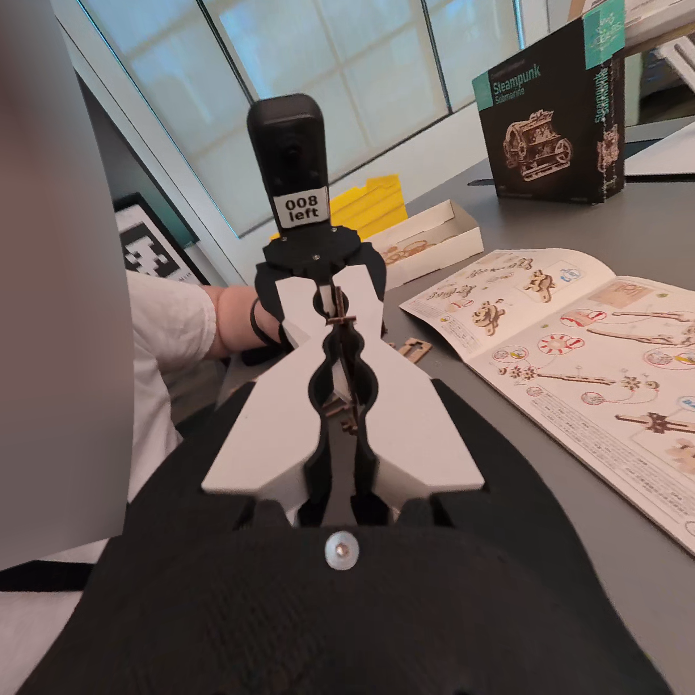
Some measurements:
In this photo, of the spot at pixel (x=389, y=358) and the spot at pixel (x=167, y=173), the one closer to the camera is the spot at pixel (x=389, y=358).
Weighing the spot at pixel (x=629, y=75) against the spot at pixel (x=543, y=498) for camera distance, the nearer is the spot at pixel (x=543, y=498).
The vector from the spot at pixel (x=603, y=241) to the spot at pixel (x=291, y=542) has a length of 37 cm.
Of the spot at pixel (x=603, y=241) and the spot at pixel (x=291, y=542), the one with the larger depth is the spot at pixel (x=603, y=241).
